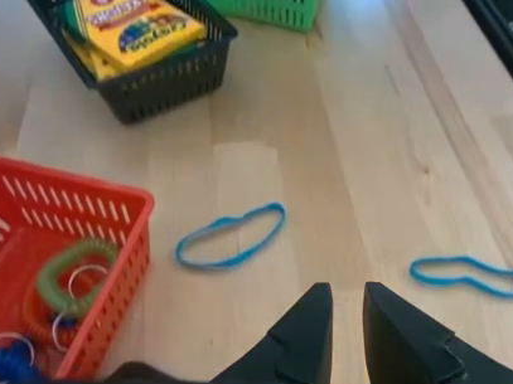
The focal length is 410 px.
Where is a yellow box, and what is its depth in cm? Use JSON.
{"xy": [136, 30], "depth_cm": 29.9}
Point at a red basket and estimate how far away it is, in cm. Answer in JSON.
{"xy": [3, 209], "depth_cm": 24.2}
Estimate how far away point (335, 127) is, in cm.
32.9
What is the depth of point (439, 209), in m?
0.295
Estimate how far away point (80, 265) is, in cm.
23.8
